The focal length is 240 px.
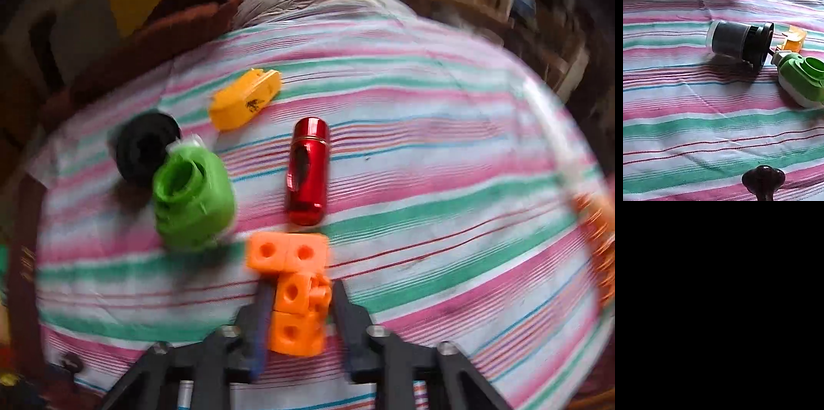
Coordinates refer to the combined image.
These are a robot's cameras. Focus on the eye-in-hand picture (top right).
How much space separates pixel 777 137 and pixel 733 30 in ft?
0.401

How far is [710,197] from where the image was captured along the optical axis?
5.82 inches

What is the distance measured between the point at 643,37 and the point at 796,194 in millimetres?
247

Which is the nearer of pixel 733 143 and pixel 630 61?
pixel 733 143

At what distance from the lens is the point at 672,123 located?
0.190m

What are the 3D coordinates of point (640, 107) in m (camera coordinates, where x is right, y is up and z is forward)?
(-0.071, -0.003, 0.197)

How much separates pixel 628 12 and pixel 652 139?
0.244 metres

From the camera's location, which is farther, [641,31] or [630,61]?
[641,31]

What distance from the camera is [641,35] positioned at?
0.282 metres

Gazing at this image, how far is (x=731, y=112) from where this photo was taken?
0.695ft

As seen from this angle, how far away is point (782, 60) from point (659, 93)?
0.132m

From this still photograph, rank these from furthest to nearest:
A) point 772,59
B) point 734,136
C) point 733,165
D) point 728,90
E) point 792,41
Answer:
point 792,41 → point 772,59 → point 728,90 → point 734,136 → point 733,165

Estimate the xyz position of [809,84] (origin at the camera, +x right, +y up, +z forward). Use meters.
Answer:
(0.082, 0.017, 0.220)

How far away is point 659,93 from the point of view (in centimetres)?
21.3

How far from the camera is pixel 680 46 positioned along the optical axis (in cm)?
27.6

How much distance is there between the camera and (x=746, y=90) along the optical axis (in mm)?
238

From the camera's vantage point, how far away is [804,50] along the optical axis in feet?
1.100

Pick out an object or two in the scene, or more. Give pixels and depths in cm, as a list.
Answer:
- black cylinder [741,44]: 24.0 cm
